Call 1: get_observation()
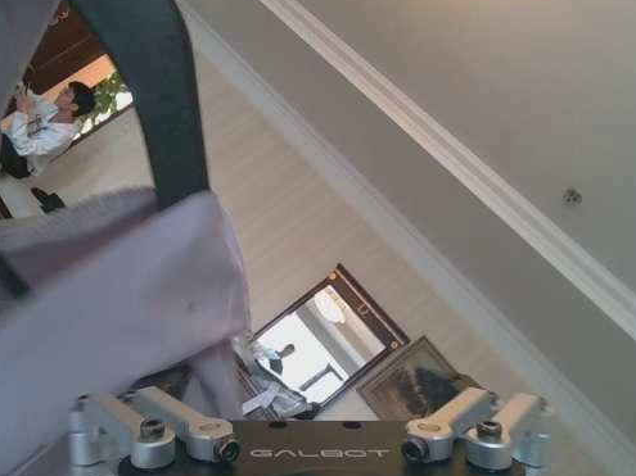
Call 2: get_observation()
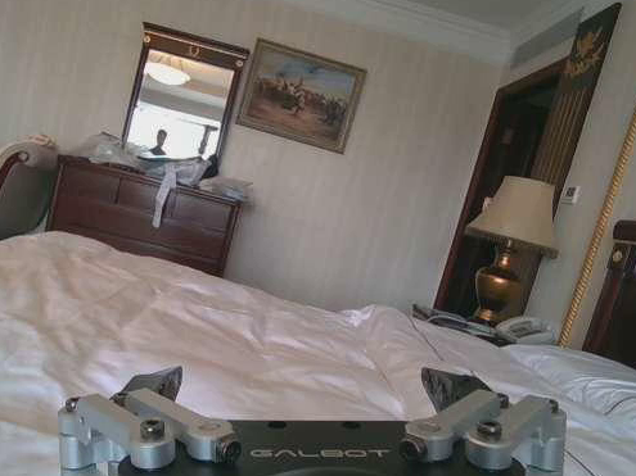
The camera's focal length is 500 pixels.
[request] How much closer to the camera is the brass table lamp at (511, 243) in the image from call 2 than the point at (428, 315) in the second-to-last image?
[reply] 1.23 meters
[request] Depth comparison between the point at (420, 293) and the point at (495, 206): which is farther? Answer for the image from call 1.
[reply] The point at (420, 293)
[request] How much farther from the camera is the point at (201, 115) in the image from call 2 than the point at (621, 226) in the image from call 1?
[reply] 1.18 meters
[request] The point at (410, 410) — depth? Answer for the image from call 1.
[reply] Approximately 3.39 meters
